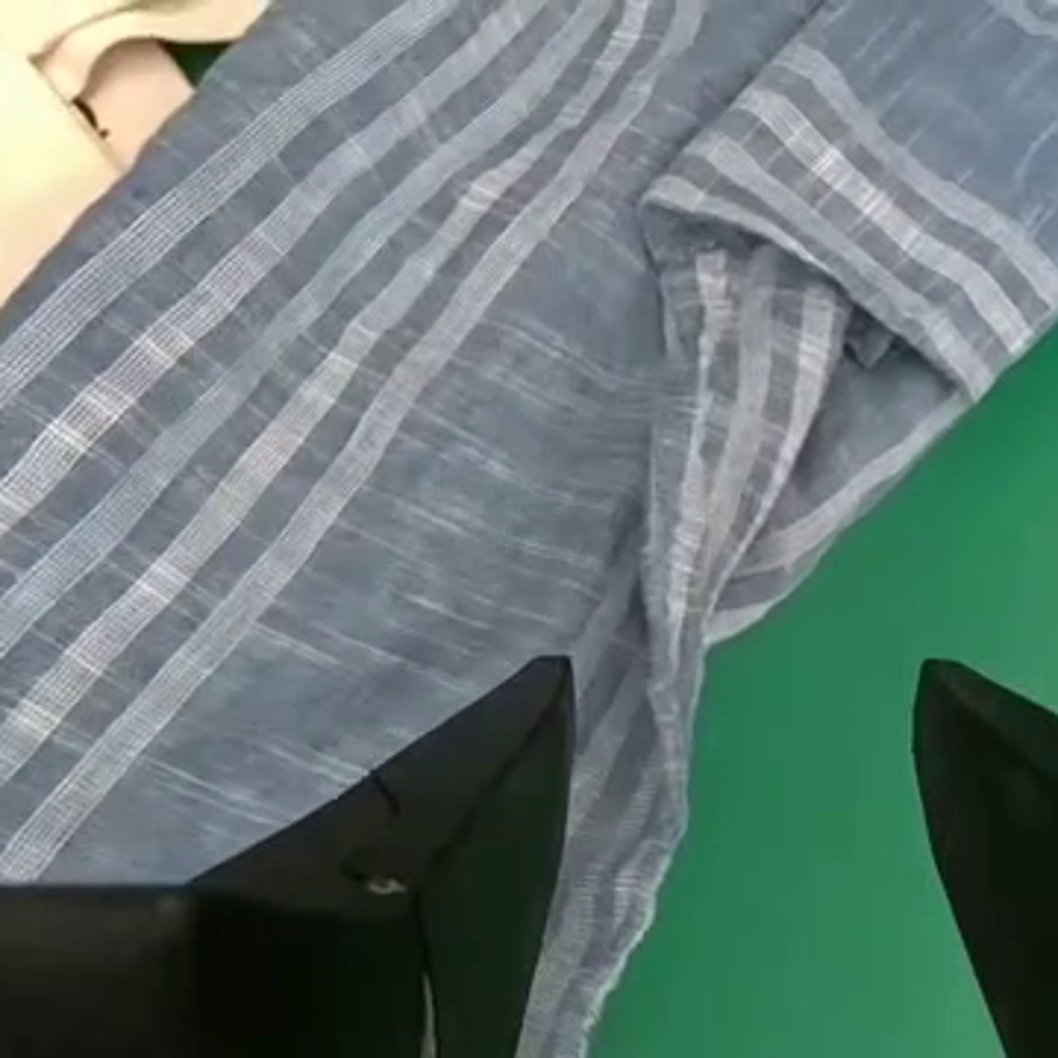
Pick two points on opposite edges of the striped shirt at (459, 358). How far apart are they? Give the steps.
Physical size ≈ 18.4 cm
Endpoints: (175, 122), (764, 613)
Size in the image = √((764 − 175)² + (613 − 122)²) = 767 px
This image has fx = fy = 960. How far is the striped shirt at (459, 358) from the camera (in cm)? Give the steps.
Depth = focal length × physical size / size in the image = 960 × 18.4 / 767 = 23.0 cm
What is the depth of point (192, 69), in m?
0.253
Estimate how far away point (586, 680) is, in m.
0.230
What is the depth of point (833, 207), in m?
0.243
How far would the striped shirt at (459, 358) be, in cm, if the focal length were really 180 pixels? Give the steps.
Depth = focal length × physical size / size in the image = 180 × 18.4 / 767 = 4.3 cm
